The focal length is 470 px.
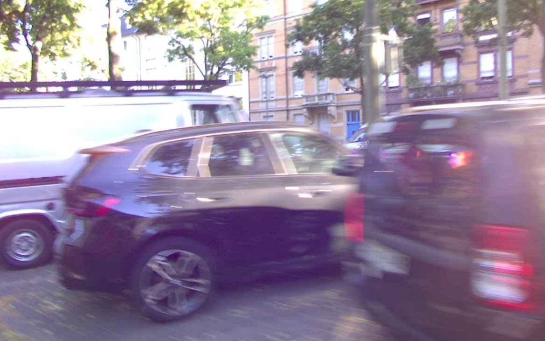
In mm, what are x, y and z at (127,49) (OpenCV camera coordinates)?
(-17745, -14407, 56609)

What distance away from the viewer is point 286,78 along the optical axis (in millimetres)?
41989

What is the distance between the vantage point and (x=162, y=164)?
4140 millimetres

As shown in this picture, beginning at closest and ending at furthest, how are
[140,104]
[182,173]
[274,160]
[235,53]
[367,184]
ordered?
[367,184] < [182,173] < [274,160] < [140,104] < [235,53]

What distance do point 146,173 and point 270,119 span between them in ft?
4.96

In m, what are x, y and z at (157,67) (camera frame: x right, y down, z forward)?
(-13.07, -11.49, 52.88)

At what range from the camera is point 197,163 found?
402 cm

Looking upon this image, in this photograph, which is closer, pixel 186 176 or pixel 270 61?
pixel 186 176

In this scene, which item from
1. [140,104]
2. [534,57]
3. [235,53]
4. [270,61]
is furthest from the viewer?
[270,61]

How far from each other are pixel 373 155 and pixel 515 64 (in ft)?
105

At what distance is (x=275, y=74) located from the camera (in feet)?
140

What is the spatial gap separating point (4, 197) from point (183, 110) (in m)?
2.40

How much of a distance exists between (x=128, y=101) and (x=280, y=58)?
3702 centimetres

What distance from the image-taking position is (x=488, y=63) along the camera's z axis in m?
31.4

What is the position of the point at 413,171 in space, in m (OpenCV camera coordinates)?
(0.83, 0.00, 2.73)

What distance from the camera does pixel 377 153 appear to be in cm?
300

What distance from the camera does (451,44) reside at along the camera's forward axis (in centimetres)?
3255

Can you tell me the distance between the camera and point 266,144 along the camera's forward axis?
14.2 ft

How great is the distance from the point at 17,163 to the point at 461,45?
32.3m

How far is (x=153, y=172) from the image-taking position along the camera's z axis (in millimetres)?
3836

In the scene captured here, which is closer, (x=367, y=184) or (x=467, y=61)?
(x=367, y=184)

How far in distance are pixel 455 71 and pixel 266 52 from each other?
1761 cm

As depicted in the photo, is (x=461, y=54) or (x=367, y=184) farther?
(x=461, y=54)
